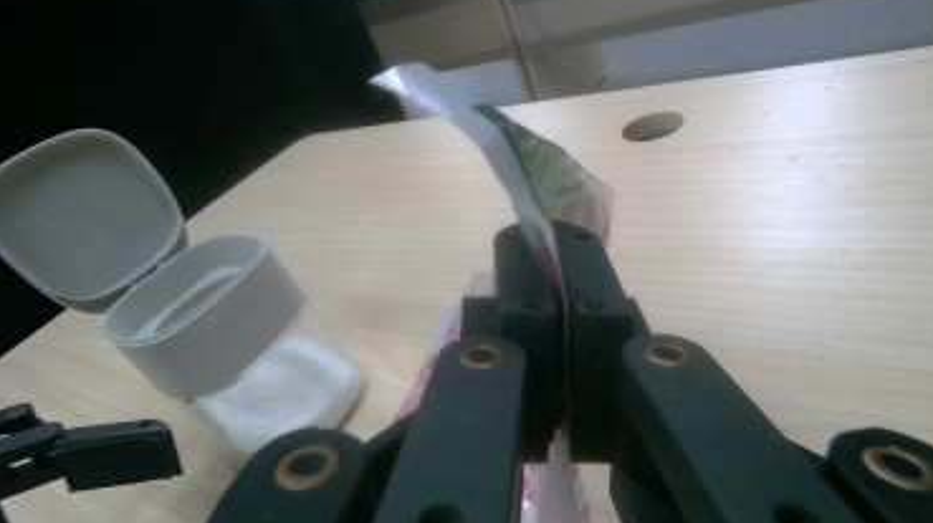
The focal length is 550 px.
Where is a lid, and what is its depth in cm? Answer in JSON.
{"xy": [74, 210], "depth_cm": 26.5}
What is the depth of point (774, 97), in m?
0.414
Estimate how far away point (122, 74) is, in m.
1.175
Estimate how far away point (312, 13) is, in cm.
144.1
